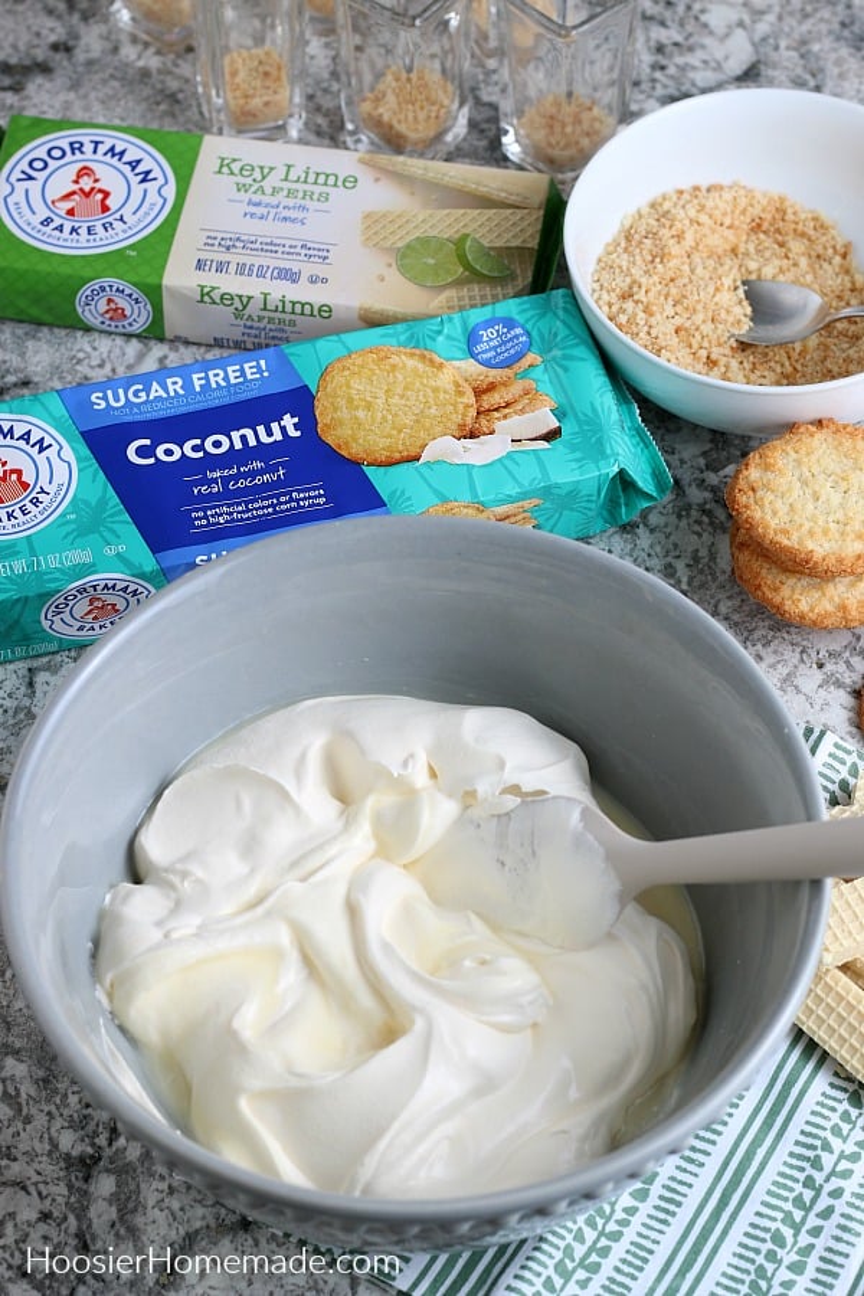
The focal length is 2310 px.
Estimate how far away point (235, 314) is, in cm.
92.5
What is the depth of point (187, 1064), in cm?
70.4
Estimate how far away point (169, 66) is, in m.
1.030
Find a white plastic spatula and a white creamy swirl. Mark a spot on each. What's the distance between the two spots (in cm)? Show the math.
White plastic spatula: at (609, 866), depth ≈ 71.6 cm
White creamy swirl: at (382, 955), depth ≈ 70.4 cm
Gap across the image ≈ 7.5 cm
Depth gap = 71.6 − 70.4 = 1.2 cm
Distance = √(gap across the image² + depth gap²) = √(7.5² + 1.2²) = 7.6 cm
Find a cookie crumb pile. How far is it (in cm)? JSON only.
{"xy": [408, 107], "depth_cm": 97.0}
